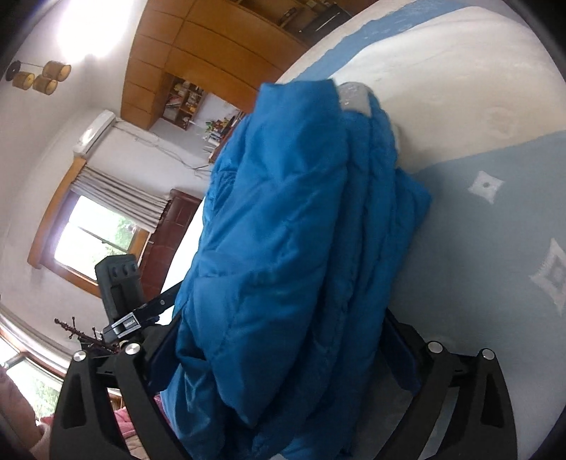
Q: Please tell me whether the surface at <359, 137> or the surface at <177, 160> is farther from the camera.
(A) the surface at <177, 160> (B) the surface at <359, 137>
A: A
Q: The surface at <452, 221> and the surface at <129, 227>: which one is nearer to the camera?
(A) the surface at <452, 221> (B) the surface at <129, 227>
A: A
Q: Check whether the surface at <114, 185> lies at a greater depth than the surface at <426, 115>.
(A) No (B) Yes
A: B
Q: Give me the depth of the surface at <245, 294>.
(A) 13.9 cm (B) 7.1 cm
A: B
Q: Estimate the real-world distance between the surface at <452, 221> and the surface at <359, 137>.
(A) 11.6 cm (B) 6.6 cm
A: B
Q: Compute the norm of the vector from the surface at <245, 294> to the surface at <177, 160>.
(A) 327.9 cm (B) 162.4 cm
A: A
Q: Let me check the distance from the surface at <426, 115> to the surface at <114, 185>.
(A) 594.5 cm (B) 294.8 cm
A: B
